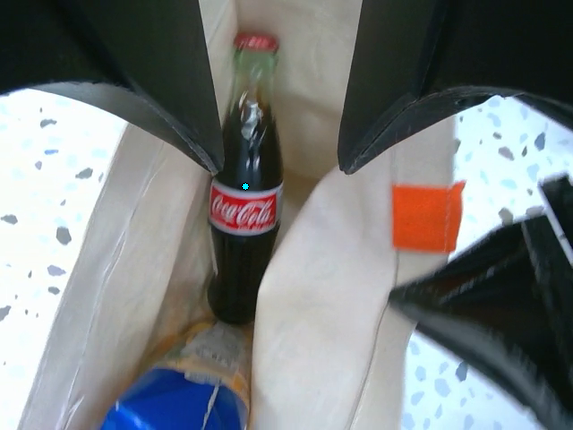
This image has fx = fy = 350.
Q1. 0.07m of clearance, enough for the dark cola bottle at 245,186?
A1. yes

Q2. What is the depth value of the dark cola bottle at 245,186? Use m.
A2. Looks like 0.253m.

